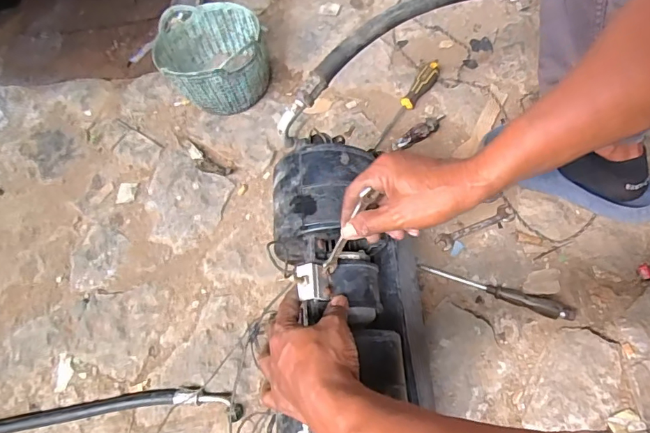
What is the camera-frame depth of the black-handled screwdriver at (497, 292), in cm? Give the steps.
Opposite edges: (419, 264), (575, 316)
True span across the view ≈ 25.5 cm
Span in the image = sqrt((575 - 419)^2 + (316 - 264)^2) = 164 px
Focal length ≈ 450 px
Distance from the camera = focal length * true span / span in the image = 450 * 25.5 / 164 = 70.0 cm
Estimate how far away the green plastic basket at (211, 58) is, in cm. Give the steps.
Opposite edges: (151, 56), (269, 56)
True span across the view ≈ 22.0 cm
Span in the image = 269 - 151 = 118 px
Distance from the camera = focal length * true span / span in the image = 450 * 22.0 / 118 = 83.9 cm
